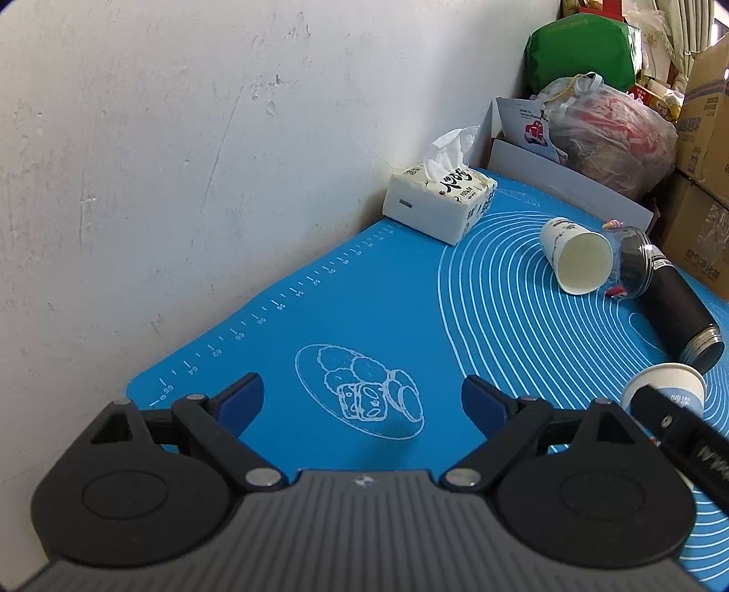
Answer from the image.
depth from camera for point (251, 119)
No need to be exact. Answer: approximately 19 cm
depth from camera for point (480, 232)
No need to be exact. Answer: approximately 38 cm
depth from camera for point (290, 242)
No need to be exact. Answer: approximately 28 cm
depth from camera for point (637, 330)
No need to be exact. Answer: approximately 27 cm
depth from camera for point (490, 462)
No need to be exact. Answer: approximately 6 cm
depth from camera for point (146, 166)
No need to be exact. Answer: approximately 15 cm
